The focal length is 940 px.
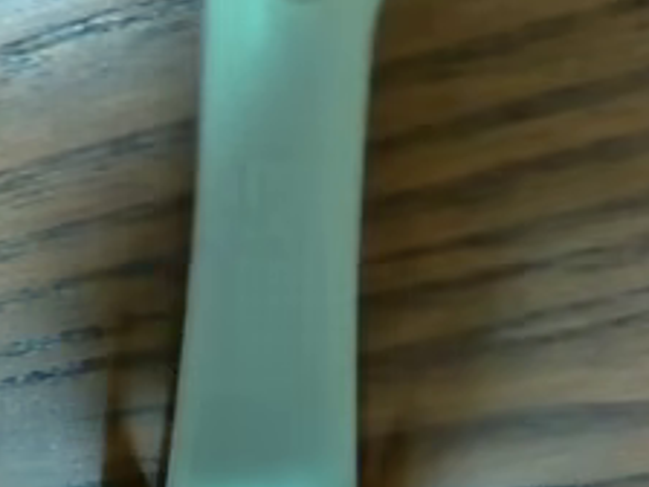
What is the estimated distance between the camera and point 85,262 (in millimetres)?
80

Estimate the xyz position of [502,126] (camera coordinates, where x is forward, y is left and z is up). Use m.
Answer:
(0.077, -0.014, 0.009)

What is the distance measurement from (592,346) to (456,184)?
0.021 metres

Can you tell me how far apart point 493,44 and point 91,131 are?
0.107 ft

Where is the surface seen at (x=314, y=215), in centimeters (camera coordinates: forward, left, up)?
(7.7, 0.1, 0.2)

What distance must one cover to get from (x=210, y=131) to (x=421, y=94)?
0.056 feet

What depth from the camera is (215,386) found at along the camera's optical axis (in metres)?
0.082

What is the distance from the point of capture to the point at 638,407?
0.091m

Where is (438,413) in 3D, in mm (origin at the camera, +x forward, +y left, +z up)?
(90, -10, -16)

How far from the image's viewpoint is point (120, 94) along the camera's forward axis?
0.073m

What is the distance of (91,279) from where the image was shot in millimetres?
81

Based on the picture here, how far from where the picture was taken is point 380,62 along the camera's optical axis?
74mm

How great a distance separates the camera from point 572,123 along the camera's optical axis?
0.254 ft

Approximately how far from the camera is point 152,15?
0.071 metres

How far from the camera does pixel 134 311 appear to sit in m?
0.082
